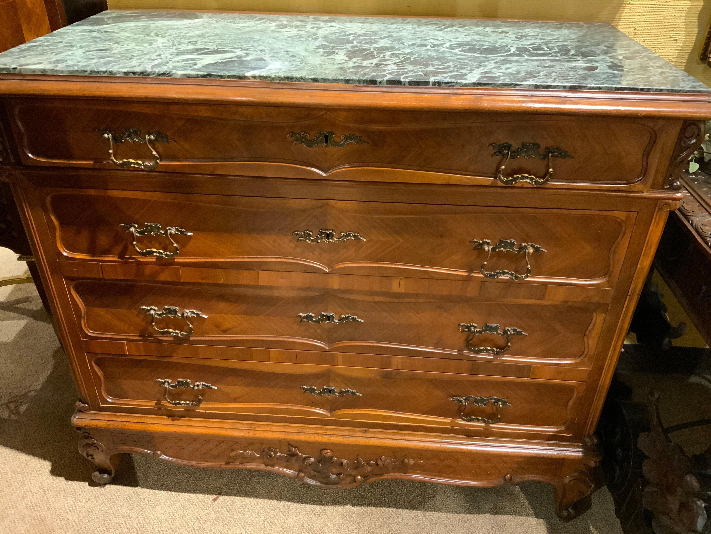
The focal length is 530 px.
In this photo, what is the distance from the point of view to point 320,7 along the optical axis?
1.49 metres

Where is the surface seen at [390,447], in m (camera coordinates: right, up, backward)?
(0.09, -0.47, -1.36)

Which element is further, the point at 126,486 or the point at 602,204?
the point at 126,486

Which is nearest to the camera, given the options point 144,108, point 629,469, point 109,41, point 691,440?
point 144,108

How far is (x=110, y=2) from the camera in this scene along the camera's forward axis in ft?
4.98

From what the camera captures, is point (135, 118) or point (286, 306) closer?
point (135, 118)

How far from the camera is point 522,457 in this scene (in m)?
1.34

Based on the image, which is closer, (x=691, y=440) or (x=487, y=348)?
(x=487, y=348)

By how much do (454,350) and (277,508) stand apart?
719 mm

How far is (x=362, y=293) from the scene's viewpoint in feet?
3.88

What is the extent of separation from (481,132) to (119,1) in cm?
118

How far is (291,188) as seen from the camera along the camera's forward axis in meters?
1.06

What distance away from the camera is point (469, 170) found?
1.00 meters

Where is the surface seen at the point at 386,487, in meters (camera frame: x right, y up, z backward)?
(0.09, -0.66, -1.57)

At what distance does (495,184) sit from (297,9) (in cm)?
86

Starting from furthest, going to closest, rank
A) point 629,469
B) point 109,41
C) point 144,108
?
point 629,469, point 109,41, point 144,108

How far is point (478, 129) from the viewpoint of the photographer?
0.96m

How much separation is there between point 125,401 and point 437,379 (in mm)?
822

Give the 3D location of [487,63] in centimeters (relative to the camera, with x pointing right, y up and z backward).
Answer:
(26, 41, -105)

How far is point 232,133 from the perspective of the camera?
1.00m

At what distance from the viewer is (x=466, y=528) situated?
1451 millimetres

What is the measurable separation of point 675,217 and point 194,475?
149cm

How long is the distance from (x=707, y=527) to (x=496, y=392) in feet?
1.60
